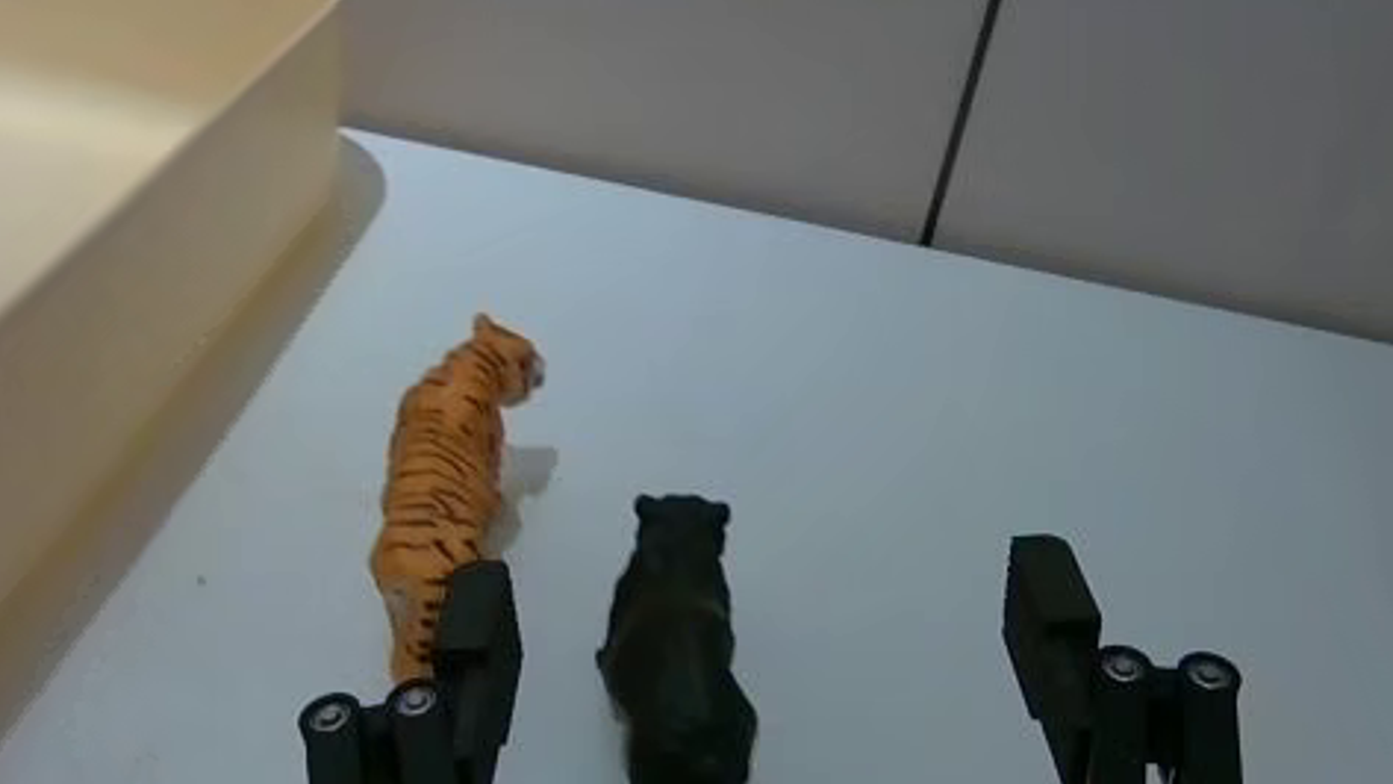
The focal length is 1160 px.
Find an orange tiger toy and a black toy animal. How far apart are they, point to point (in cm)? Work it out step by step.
Orange tiger toy: at (446, 443), depth ~ 25.7 cm
Black toy animal: at (667, 649), depth ~ 23.9 cm
Offset in the image plane ~ 6.5 cm
Depth offset = 25.7 - 23.9 = 1.8 cm
Distance = sqrt(offset in the image plane**2 + depth offset**2) = sqrt(6.5**2 + 1.8**2) = 6.7 cm
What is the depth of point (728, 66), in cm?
42.5
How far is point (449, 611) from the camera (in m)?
0.164
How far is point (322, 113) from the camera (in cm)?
36.2
